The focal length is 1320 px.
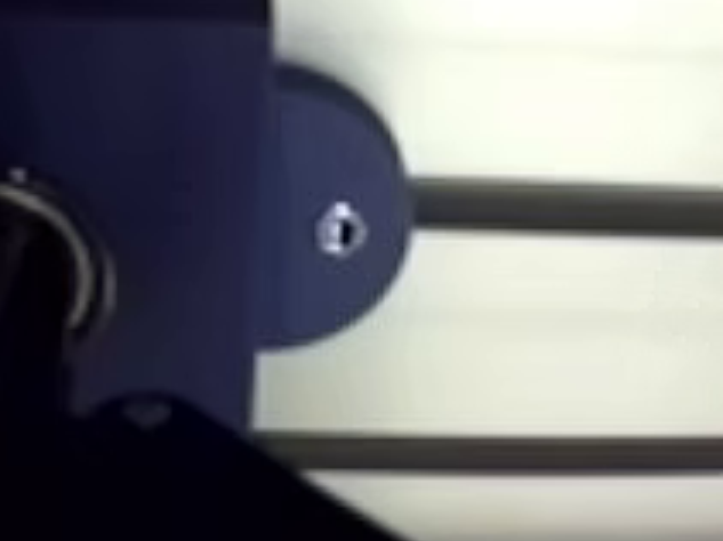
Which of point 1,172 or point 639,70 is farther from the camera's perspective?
point 639,70

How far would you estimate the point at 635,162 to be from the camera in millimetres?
203

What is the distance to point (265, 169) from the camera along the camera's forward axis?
172mm

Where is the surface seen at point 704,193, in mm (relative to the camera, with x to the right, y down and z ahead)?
(57, -12, 212)

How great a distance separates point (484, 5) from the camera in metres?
0.188

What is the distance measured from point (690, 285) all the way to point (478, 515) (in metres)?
0.059

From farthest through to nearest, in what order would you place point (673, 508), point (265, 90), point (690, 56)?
point (673, 508) → point (690, 56) → point (265, 90)

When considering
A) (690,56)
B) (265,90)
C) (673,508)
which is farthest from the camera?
(673,508)

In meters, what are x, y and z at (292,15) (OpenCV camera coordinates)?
(-0.010, -0.037, 0.187)

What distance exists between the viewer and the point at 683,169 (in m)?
0.204

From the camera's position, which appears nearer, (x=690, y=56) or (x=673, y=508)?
(x=690, y=56)

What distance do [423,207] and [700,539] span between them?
9.3 cm

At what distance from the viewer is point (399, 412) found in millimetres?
225

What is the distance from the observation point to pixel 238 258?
17.8 centimetres

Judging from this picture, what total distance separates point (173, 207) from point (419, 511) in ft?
0.298

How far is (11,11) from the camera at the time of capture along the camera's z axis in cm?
16.1

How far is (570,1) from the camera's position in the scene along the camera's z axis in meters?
0.189

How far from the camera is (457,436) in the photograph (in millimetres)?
228

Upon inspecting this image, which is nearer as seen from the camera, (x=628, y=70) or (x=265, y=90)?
(x=265, y=90)

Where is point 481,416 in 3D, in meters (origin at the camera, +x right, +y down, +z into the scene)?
(0.021, 0.025, 0.226)

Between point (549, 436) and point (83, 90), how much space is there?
0.108 metres
